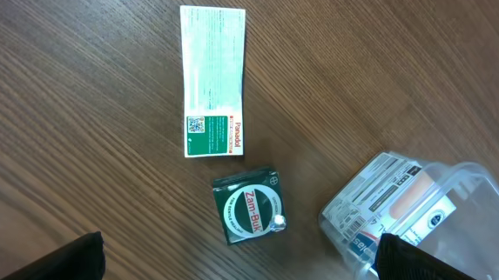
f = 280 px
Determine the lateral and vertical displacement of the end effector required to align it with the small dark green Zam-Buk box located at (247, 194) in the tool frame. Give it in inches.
The alignment correction needed for the small dark green Zam-Buk box located at (247, 194) in the end effector's frame is 0.2 in to the right and 3.1 in down.

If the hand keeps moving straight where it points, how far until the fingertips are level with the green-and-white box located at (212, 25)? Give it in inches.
Only counting the approach direction, the green-and-white box located at (212, 25) is forward of the fingertip plane by 6.6 in.

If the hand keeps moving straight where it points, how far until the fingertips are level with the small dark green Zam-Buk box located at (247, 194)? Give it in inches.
Only counting the approach direction, the small dark green Zam-Buk box located at (247, 194) is forward of the fingertip plane by 5.6 in.

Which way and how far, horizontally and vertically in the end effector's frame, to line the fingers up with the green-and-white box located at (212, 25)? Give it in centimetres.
The in-plane displacement from the gripper axis to the green-and-white box located at (212, 25) amounts to 2.3 cm to the left and 6.1 cm up.

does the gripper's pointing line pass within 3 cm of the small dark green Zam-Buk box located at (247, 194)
no

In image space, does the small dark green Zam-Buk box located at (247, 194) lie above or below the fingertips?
The small dark green Zam-Buk box located at (247, 194) appears above the fingertips in the photo.

